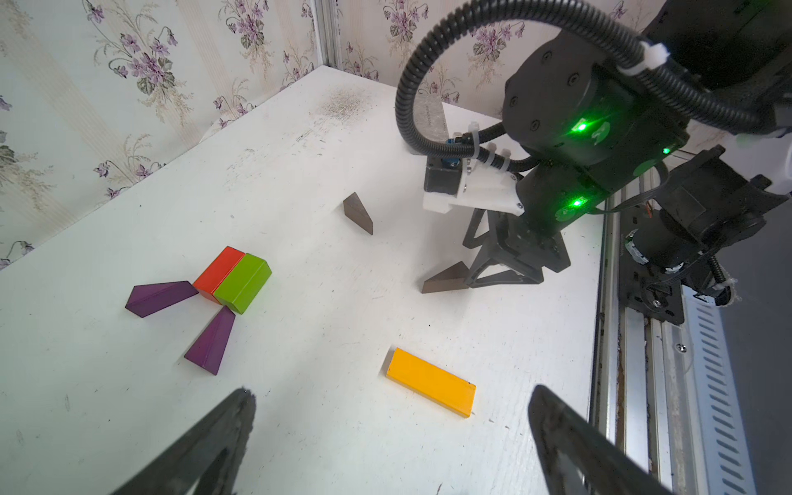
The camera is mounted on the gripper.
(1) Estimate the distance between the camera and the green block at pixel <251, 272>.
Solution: 33.7 cm
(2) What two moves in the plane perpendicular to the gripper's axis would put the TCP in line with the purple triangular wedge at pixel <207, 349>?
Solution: left 18.8 cm, down 13.1 cm
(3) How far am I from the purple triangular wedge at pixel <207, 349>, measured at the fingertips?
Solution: 27.2 cm
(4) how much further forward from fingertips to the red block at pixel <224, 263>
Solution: 23.3 cm
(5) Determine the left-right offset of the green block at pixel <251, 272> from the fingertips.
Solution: left 16.9 cm
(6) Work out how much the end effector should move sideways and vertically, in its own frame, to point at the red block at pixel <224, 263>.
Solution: left 20.6 cm, down 8.7 cm
